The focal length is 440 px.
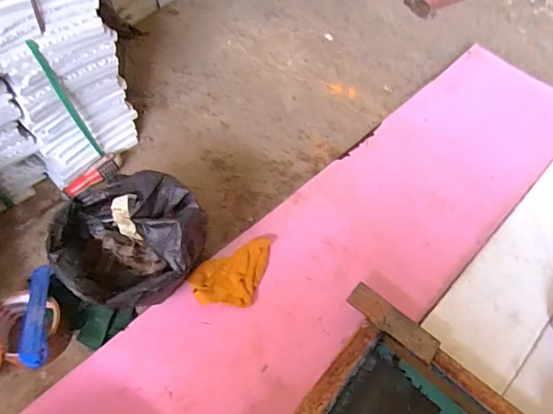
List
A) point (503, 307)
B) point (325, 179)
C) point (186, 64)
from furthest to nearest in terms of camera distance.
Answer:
point (186, 64), point (325, 179), point (503, 307)

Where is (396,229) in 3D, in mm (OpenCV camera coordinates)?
(186, 35, 683)

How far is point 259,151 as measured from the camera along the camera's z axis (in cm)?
76.3

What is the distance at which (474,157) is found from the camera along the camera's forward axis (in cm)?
76.5

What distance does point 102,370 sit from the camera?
1.765 ft

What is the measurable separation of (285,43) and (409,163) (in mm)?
370

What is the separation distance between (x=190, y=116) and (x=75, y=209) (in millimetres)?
320

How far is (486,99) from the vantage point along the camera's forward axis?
0.82m

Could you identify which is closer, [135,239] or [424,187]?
[135,239]

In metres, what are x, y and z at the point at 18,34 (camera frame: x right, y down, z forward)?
(-0.309, -0.208, 0.527)

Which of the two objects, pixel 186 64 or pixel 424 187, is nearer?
pixel 424 187

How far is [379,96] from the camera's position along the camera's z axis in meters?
0.85

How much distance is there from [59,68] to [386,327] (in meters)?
0.55

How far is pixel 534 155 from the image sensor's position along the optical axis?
2.517ft

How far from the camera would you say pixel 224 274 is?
609 mm

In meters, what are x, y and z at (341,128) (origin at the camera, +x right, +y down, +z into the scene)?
(0.117, -0.142, 0.791)

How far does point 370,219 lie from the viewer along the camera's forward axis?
0.69 meters

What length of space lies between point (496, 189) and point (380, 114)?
24.3cm

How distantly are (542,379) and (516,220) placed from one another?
24.2 cm

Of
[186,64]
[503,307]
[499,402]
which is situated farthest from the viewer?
[186,64]

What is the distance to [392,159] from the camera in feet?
2.46

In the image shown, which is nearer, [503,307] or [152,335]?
[152,335]

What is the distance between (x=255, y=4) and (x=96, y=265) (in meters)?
0.70
